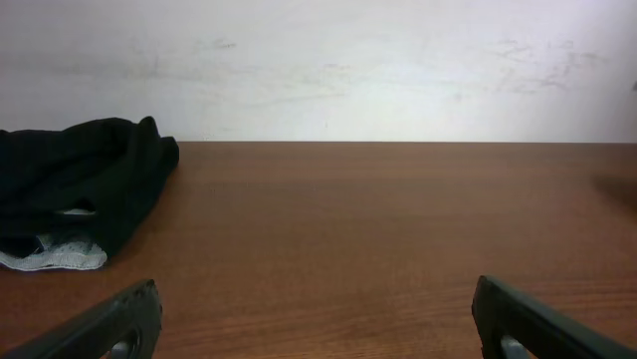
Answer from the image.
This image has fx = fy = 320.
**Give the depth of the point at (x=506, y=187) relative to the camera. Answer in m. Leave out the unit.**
0.531

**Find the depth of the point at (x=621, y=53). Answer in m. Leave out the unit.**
0.660

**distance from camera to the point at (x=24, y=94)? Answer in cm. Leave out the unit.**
50.5

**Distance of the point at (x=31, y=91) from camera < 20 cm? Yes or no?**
no

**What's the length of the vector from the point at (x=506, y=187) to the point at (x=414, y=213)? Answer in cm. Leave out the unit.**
20.1

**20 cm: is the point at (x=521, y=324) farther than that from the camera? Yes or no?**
no

